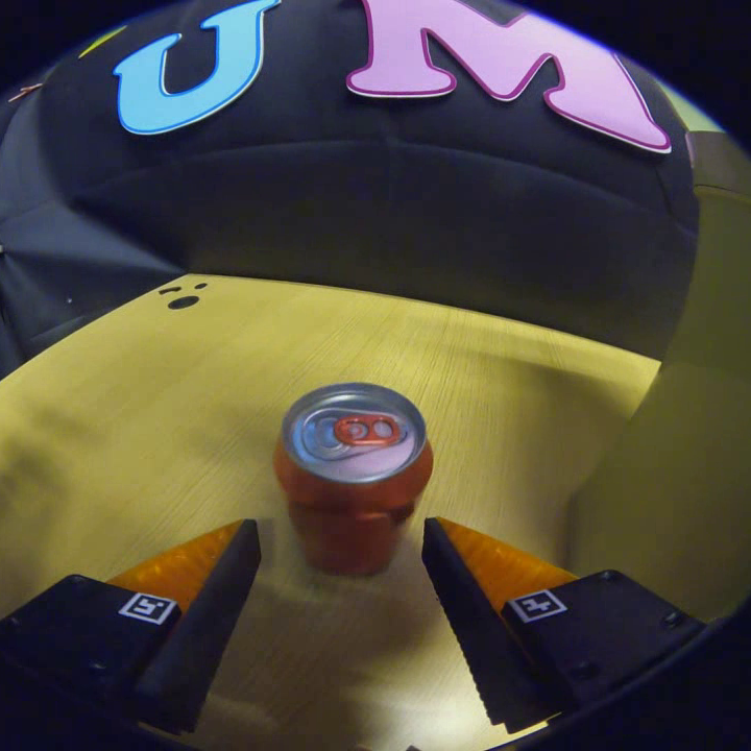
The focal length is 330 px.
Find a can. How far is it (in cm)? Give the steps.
Pixel: (355, 446)
Opposite edges: (277, 478), (429, 478)
Size in pixels = 429 - 277 = 152 px
True size ~ 5.6 cm
Depth = focal length * true size / size in pixels = 330 * 5.6 / 152 = 12.2 cm
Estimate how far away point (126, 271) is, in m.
0.600
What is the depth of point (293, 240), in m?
0.465
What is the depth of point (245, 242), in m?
0.500
